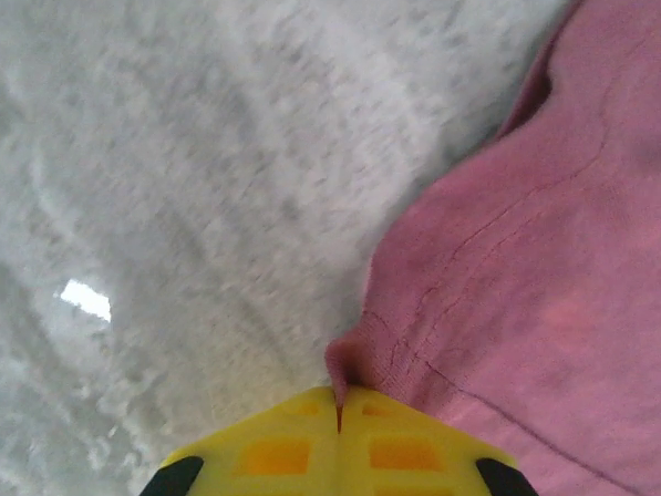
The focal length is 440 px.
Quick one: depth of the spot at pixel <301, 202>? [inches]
3.2
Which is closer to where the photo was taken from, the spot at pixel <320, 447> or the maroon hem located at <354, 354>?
spot at pixel <320, 447>
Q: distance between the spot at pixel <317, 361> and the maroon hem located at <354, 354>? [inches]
0.3
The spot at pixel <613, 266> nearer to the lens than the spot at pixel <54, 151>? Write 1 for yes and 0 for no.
0
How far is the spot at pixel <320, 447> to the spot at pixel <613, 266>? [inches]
3.0
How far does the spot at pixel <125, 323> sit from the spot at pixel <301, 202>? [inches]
1.6
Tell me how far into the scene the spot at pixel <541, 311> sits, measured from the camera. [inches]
3.8
